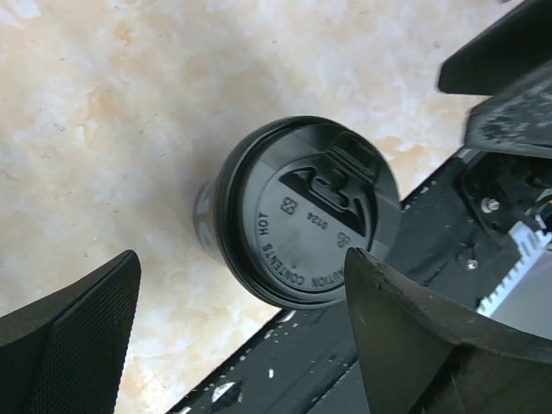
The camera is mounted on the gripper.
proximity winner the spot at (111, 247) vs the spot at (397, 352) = The spot at (397, 352).
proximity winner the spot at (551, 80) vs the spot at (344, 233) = The spot at (551, 80).
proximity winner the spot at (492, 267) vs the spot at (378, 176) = The spot at (378, 176).
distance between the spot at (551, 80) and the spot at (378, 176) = 8 cm.
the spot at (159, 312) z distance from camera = 26 cm.
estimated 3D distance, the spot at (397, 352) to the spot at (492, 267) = 33 cm.
